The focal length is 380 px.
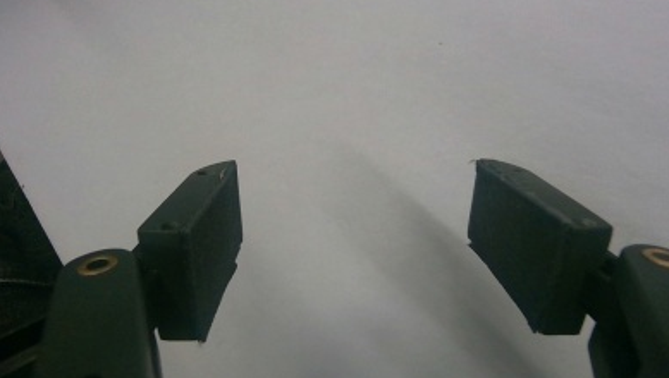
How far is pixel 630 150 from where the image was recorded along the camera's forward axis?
12.8 cm

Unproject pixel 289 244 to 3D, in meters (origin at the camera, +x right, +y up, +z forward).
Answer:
(-0.018, -0.022, 0.150)

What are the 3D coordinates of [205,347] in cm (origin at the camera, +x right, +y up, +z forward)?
(-5.0, -6.2, 14.3)

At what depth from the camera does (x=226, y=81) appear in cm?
19.4

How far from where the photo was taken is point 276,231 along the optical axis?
0.504 ft

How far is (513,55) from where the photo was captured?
0.154m

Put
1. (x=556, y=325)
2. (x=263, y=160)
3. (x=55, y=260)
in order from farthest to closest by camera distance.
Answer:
(x=55, y=260) → (x=263, y=160) → (x=556, y=325)

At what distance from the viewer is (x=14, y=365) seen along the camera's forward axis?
0.171 meters

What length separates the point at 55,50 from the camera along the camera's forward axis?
0.248 meters

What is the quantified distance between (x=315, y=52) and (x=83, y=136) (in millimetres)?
141

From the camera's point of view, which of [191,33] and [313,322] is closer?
[313,322]

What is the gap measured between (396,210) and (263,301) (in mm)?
62

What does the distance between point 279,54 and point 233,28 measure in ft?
0.128

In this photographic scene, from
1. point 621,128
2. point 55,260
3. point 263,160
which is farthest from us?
point 55,260

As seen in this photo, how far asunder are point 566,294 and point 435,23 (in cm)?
13.8

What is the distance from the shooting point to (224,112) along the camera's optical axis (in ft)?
0.612

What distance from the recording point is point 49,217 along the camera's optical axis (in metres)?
0.193

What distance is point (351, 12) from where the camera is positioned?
188 millimetres

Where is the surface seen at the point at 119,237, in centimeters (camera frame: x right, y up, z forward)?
(-10.2, -2.3, 17.5)

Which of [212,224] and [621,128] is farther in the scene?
[621,128]

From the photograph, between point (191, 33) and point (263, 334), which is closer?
point (263, 334)

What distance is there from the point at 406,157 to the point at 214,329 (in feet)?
0.334

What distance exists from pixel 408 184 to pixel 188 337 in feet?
0.321
